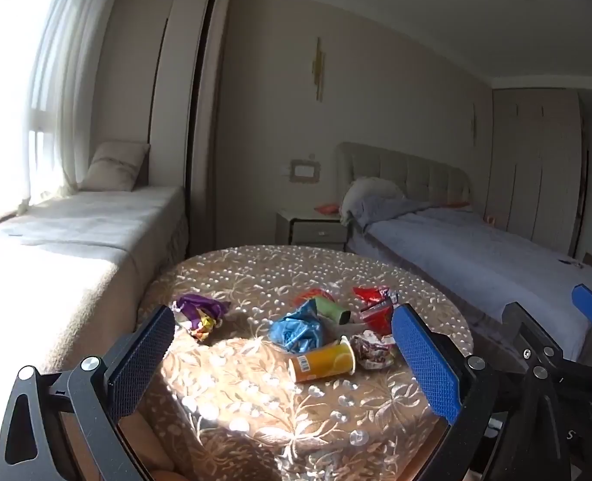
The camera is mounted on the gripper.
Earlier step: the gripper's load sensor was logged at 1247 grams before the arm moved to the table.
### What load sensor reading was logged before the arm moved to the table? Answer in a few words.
1247 grams

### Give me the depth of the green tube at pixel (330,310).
About 43.5 centimetres from the camera.

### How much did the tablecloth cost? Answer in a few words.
Can't tell from the photo

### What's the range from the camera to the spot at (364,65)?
205.3 centimetres.

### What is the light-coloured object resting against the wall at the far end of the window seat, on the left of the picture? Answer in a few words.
A cushion

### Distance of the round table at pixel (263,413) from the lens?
About 28.4 centimetres.

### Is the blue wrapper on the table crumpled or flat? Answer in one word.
Crumpled

